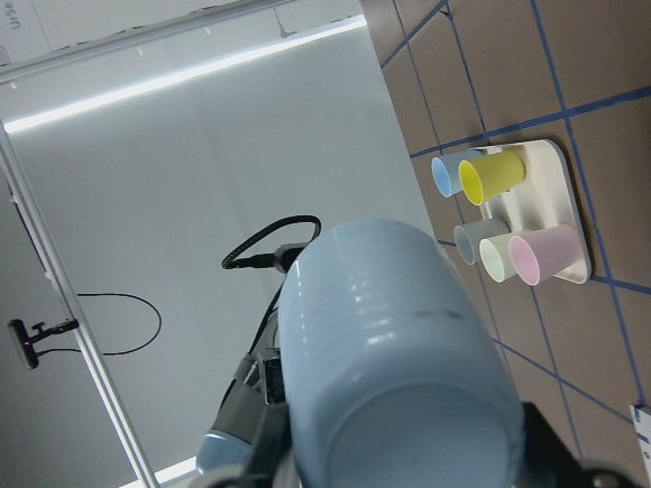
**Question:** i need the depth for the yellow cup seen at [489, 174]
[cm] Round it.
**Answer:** 83 centimetres

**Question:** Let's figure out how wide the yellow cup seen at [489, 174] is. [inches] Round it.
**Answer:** 3 inches

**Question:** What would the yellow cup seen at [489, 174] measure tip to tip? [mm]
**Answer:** 104 millimetres

